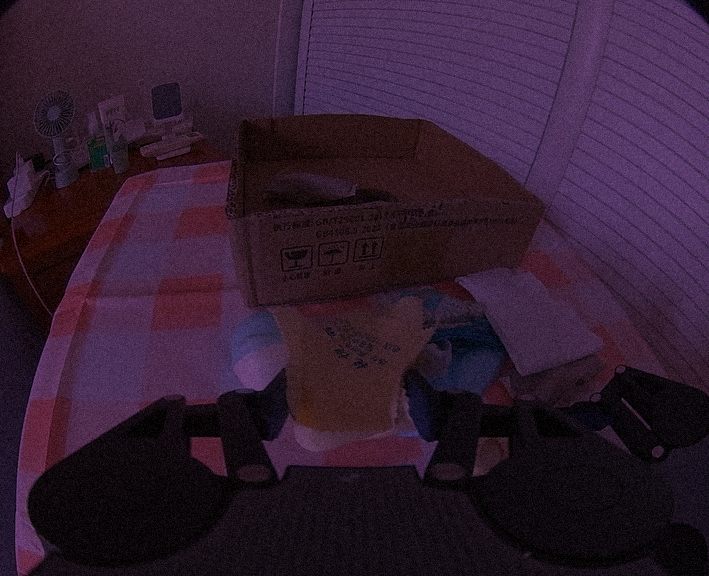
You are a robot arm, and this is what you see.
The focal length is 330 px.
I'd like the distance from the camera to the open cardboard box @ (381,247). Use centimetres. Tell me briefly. I'd estimate 22.2 cm.
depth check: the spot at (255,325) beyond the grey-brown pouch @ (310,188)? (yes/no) no
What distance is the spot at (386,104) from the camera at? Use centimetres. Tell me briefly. About 63.2 cm.
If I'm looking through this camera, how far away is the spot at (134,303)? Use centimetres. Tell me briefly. The camera is 21.9 cm from the spot at (134,303).
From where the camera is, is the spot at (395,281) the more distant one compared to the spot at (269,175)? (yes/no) no
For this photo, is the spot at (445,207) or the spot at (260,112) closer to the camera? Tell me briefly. The closer one is the spot at (445,207).
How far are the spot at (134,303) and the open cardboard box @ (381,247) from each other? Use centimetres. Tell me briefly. Around 19.3 cm.
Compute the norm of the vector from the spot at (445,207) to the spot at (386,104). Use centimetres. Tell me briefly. Looks like 55.6 cm.
